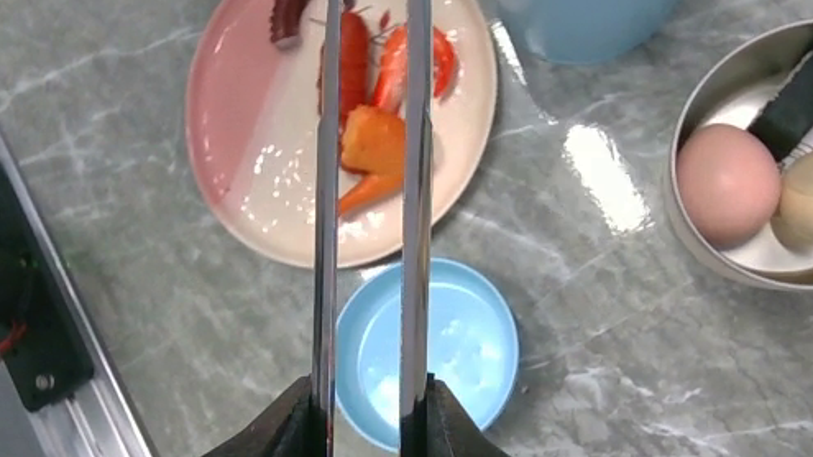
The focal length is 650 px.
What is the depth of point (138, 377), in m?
0.470
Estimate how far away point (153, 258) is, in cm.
46.3
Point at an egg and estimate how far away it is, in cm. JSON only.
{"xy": [730, 180], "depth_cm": 30.0}
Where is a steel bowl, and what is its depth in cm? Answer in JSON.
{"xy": [733, 92], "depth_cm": 32.4}
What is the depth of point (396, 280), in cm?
38.8
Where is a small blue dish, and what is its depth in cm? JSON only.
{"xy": [473, 344], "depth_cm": 37.5}
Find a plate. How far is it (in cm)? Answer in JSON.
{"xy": [252, 117], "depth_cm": 42.4}
